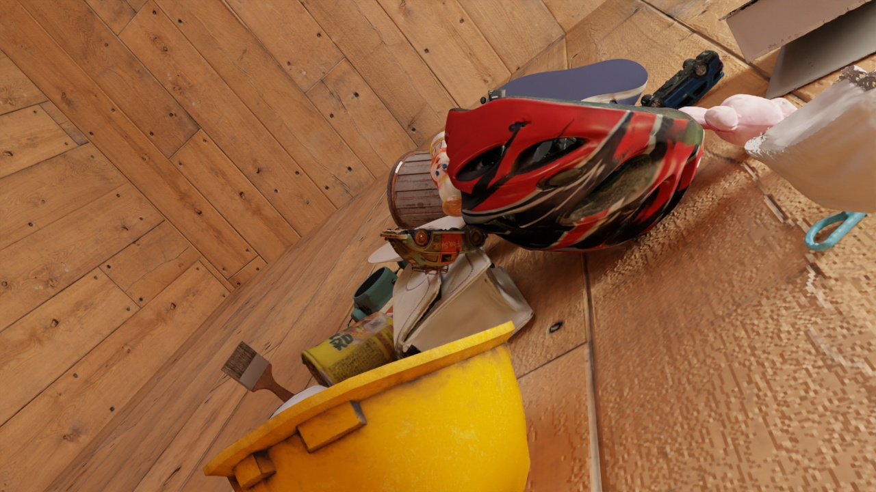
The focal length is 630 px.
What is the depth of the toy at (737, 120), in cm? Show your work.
Opposite edges: (679, 110), (796, 108)
True size ~ 11.0 cm
Apparent size = sqrt((796 - 679)**2 + (110 - 108)**2) = 117 px
Depth = focal length * true size / apparent size = 630 * 11.0 / 117 = 59.2 cm
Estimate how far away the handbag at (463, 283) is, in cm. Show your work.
Opposite edges: (392, 311), (532, 311)
True size ~ 15.7 cm
Apparent size = 532 - 392 = 140 px
Depth = focal length * true size / apparent size = 630 * 15.7 / 140 = 70.7 cm
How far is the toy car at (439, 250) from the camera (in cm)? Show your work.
Opposite edges: (385, 239), (487, 235)
True size ~ 10.1 cm
Apparent size = sqrt((487 - 385)**2 + (239 - 235)**2) = 102 px
Depth = focal length * true size / apparent size = 630 * 10.1 / 102 = 62.4 cm
